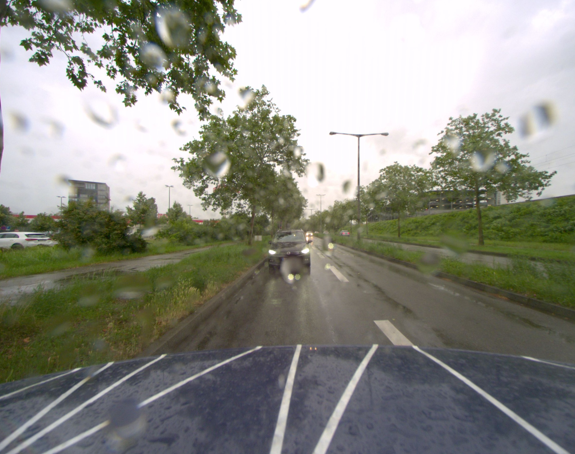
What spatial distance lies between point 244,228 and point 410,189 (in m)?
26.8

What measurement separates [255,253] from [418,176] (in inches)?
1127

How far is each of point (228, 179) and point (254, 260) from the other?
16.7ft

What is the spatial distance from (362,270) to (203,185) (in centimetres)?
1296

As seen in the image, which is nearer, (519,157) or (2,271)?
(2,271)

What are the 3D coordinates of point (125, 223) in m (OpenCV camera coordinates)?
(-10.25, -0.20, 14.98)

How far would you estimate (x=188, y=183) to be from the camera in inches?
550

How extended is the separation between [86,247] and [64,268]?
3600 millimetres

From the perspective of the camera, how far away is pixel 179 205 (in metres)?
36.1

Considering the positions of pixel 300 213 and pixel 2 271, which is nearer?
pixel 2 271

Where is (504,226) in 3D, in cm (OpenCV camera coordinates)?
(2916, -1, 2862)

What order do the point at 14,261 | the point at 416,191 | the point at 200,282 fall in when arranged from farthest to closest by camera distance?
the point at 416,191, the point at 14,261, the point at 200,282

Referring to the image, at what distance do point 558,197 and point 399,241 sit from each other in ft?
78.0

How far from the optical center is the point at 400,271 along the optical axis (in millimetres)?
8422

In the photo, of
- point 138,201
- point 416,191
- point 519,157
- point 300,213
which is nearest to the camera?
point 519,157

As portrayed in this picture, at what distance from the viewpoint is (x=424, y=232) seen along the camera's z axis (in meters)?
45.5

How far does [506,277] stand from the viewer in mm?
5868

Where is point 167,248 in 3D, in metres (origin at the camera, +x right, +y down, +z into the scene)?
(-9.35, 1.73, 18.25)

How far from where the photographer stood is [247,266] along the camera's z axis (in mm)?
10020

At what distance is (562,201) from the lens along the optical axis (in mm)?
25067

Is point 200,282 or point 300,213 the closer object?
point 200,282

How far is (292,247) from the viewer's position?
29.4 ft

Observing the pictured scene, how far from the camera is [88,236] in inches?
531
